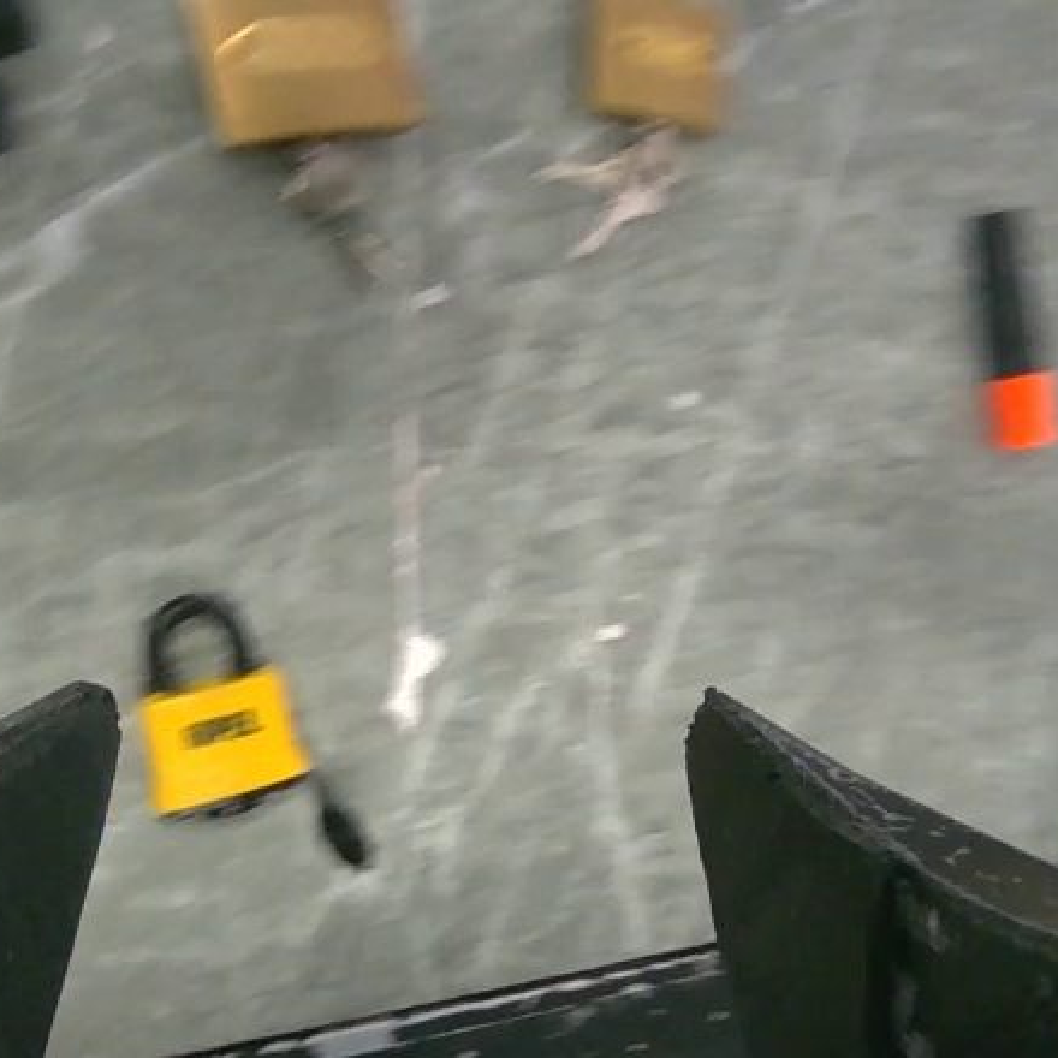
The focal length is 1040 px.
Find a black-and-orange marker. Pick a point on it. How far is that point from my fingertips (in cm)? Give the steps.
Where the fingertips would meet: pixel (399, 705), depth ≈ 14.9 cm
Black-and-orange marker: pixel (1020, 390), depth ≈ 46.4 cm
Forward = object depth − fingertip depth = 46.4 − 14.9 = 31.5 cm
Right of the fingertips ≈ 26.6 cm
Down from the fingertips ≈ -10.4 cm
Straight-line distance = √(forward² + right² + down²) = √(31.5² + 26.6² + (-10.4)²) = 42.5 cm
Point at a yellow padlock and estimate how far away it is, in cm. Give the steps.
Position in the image: (229, 758)
Opposite edges: (140, 712), (283, 692)
Size in pixels = √((283 − 140)² + (712 − 692)²) = 144 px
True size ≈ 4.3 cm
Distance = focal length × true size ÷ size in pixels = 1040 × 4.3 ÷ 144 = 31.1 cm
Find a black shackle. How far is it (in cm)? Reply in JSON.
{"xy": [200, 607], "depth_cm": 32.3}
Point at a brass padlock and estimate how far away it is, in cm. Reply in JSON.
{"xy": [306, 70], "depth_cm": 31.9}
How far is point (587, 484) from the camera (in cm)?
39.1
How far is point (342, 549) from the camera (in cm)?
35.4
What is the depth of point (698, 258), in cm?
40.4
